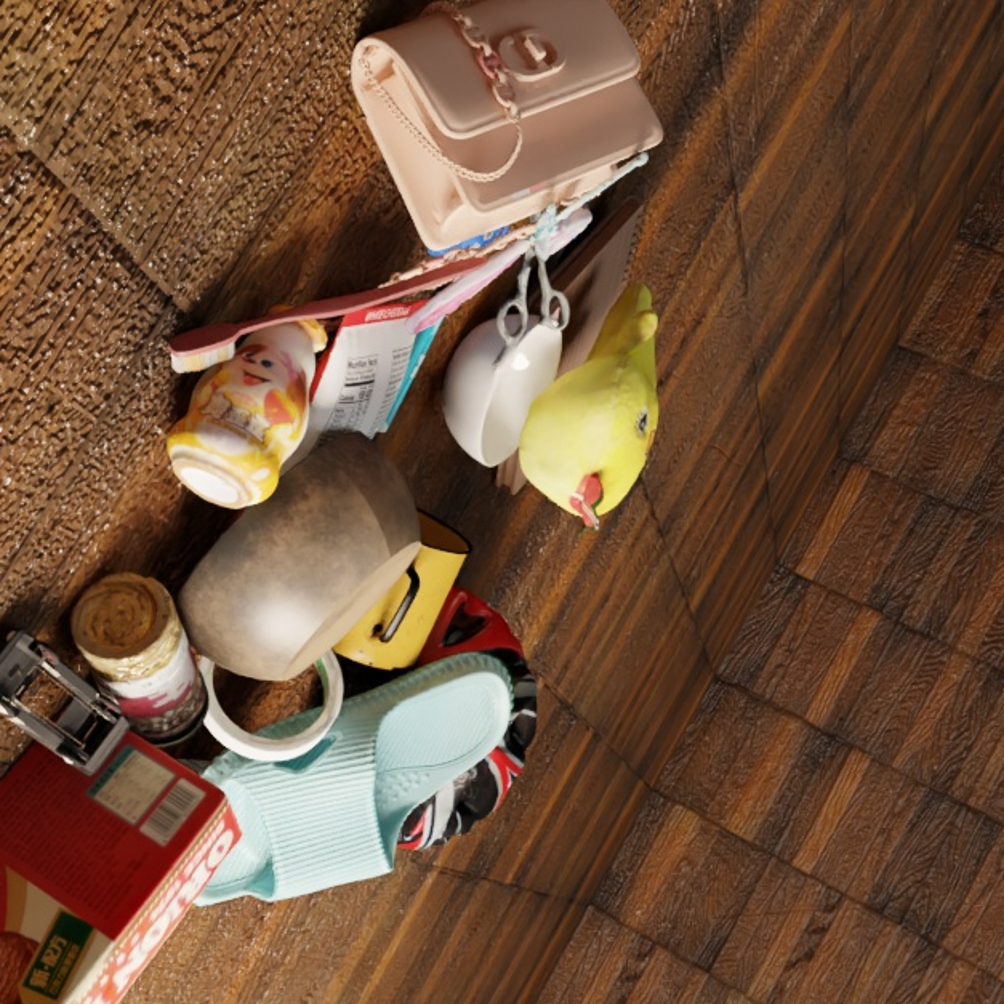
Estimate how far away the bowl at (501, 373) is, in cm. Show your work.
Edge pixels: (551, 314), (474, 460)
Real span parallel to the image plane ~ 12.1 cm
Span in pixels = sqrt((551 - 474)**2 + (460 - 314)**2) = 165 px
Focal length ~ 1470 px
Distance from the camera = focal length * real span / span in pixels = 1470 * 12.1 / 165 = 107.8 cm
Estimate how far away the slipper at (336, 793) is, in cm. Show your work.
Edge pixels: (197, 902), (500, 662)
Real span parallel to the image plane ~ 25.4 cm
Span in pixels = sqrt((500 - 197)**2 + (902 - 662)**2) = 387 px
Distance from the camera = focal length * real span / span in pixels = 1470 * 25.4 / 387 = 96.5 cm
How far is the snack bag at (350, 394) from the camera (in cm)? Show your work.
Edge pixels: (422, 301), (287, 469)
Real span parallel to the image plane ~ 13.0 cm
Span in pixels = sqrt((422 - 287)**2 + (469 - 301)**2) = 216 px
Distance from the camera = focal length * real span / span in pixels = 1470 * 13.0 / 216 = 88.5 cm
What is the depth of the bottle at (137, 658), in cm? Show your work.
Edge pixels: (94, 581), (193, 730)
Real span parallel to the image plane ~ 9.9 cm
Span in pixels = sqrt((193 - 94)**2 + (730 - 581)**2) = 179 px
Distance from the camera = focal length * real span / span in pixels = 1470 * 9.9 / 179 = 81.3 cm
